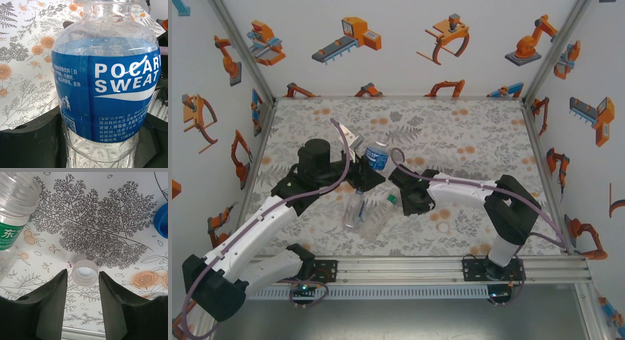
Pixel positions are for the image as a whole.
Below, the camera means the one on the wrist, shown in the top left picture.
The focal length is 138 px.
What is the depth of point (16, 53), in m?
0.36
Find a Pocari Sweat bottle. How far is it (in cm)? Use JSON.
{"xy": [106, 77], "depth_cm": 6.1}
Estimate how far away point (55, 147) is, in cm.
8.9
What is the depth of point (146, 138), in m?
0.08
